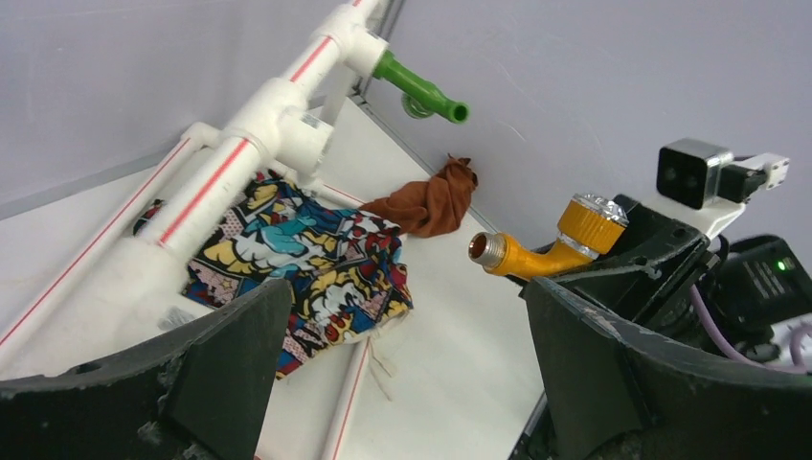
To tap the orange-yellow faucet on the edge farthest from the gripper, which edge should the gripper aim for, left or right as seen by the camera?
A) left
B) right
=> B
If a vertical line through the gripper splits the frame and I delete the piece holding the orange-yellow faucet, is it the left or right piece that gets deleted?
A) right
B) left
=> A
